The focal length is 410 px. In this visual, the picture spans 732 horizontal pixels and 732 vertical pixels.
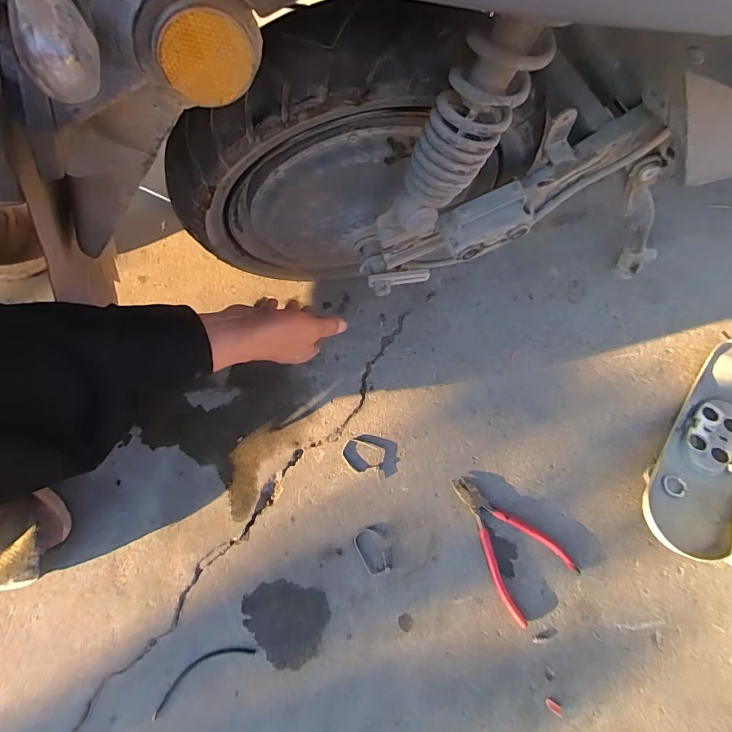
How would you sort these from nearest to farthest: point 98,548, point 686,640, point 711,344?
point 686,640 → point 98,548 → point 711,344

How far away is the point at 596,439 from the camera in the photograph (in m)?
0.488

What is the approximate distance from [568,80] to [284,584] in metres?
0.564

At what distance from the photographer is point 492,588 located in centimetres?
43.2

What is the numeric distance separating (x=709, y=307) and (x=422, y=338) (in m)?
0.368

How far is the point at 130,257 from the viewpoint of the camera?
599 mm

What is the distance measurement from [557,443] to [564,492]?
5.4 cm

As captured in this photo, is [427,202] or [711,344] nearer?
[427,202]

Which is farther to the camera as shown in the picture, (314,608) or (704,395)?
(704,395)

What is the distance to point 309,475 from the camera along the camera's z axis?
19.16 inches

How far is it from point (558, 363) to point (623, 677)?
320 mm

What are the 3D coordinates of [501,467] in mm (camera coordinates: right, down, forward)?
(155, 116, 481)

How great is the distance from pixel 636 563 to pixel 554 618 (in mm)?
104

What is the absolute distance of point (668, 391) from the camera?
1.640ft

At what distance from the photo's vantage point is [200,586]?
443mm

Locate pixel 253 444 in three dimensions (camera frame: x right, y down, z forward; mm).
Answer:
(-137, 94, 502)

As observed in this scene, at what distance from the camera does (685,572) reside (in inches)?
16.77

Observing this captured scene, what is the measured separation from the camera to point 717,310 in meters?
0.532

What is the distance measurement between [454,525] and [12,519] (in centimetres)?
45.8

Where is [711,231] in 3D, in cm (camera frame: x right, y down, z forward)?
(48.2, -18.9, 57.8)

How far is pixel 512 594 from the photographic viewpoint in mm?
429

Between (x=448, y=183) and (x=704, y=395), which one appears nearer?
(x=448, y=183)

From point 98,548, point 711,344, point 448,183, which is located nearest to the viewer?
point 448,183
